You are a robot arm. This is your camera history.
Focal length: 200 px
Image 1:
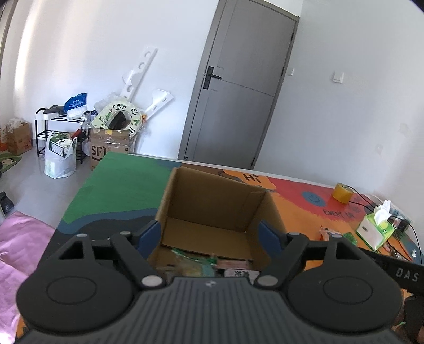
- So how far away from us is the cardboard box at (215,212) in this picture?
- 0.33 metres
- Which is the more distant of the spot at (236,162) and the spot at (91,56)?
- the spot at (236,162)
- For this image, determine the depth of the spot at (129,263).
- 0.07 metres
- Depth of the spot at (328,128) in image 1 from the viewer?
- 1.18 metres
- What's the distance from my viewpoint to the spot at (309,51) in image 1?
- 1.35 metres
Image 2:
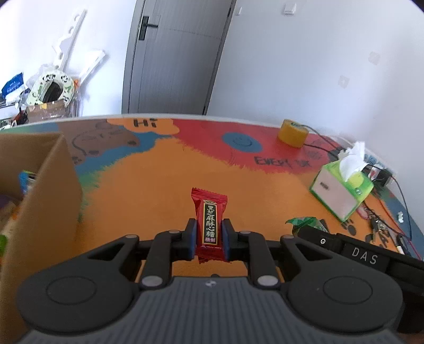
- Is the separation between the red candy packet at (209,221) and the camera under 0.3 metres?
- yes
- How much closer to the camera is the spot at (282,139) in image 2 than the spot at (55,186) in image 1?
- 0.77 metres
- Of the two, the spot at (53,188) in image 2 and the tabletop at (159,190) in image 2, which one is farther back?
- the tabletop at (159,190) in image 2
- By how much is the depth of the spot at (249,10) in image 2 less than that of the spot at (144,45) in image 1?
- 0.29 metres
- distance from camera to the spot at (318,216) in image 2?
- 0.29 metres
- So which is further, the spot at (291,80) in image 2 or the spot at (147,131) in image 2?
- the spot at (291,80) in image 2
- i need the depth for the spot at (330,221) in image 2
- 0.28 metres
